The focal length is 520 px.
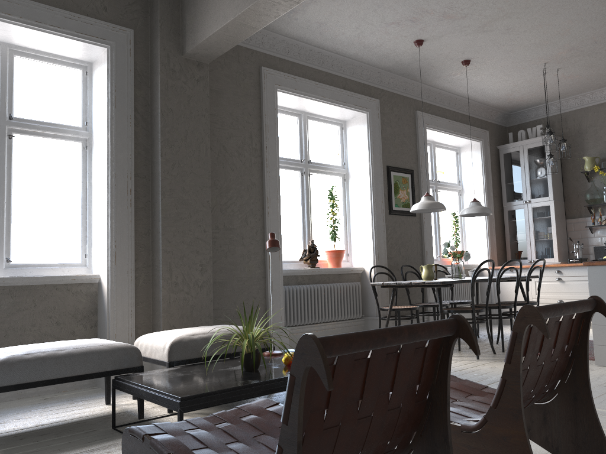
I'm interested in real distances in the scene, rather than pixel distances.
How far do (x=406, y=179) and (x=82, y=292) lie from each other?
4.10 meters

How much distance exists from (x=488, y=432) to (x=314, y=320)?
414cm

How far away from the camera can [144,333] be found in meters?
4.33

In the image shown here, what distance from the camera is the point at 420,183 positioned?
6938mm

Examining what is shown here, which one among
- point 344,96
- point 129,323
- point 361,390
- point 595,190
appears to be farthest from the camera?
point 595,190

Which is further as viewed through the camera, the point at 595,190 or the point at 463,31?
the point at 595,190

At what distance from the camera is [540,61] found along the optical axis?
633 cm

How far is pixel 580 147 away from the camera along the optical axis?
7756 millimetres

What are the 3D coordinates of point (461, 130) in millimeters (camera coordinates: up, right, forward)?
(1421, 2001, 7696)

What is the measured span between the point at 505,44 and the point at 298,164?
2666 millimetres

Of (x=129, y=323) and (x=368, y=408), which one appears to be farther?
(x=129, y=323)

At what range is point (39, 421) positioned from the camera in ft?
10.5

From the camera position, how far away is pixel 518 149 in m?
8.04

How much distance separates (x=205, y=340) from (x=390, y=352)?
250cm

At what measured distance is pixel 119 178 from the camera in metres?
4.28

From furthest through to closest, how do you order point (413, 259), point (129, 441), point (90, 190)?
point (413, 259), point (90, 190), point (129, 441)

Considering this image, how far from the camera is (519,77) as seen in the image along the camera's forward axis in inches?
270

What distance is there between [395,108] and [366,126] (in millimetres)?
640

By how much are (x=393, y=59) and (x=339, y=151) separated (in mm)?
1282

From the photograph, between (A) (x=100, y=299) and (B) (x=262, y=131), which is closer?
(A) (x=100, y=299)

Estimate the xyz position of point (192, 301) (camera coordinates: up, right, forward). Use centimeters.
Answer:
(-63, -112, 442)

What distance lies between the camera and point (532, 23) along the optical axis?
5355 millimetres

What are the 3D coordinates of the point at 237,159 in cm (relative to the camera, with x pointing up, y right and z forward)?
(65, -85, 509)
